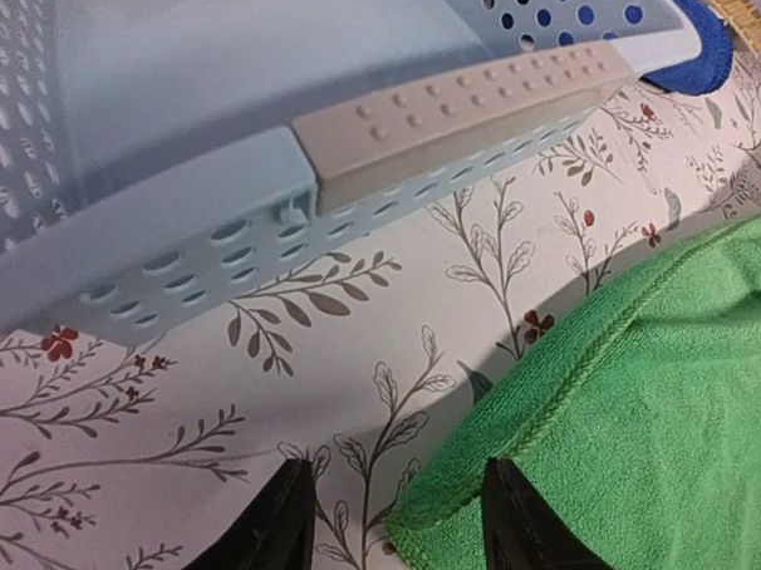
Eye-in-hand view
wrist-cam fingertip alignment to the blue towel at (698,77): Right 0.17m, up 0.10m
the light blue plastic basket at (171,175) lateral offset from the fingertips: Left 0.03m
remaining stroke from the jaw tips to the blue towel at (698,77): 0.16m
